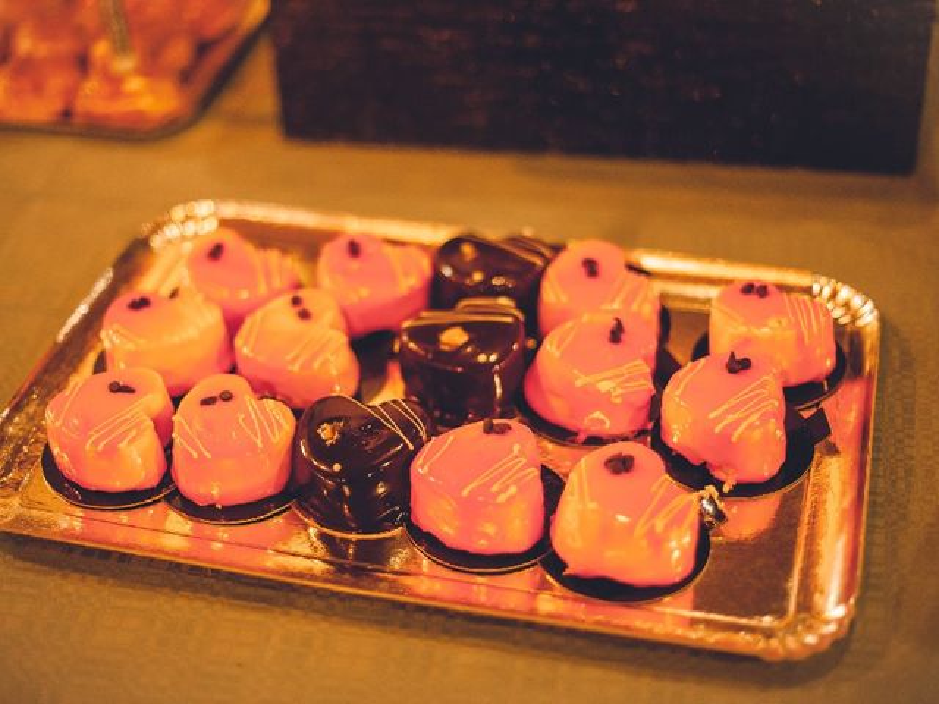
For my lab report, what is the width of the small round cake at (627, 519)?
A: 3.4cm
B: 6.5cm
B
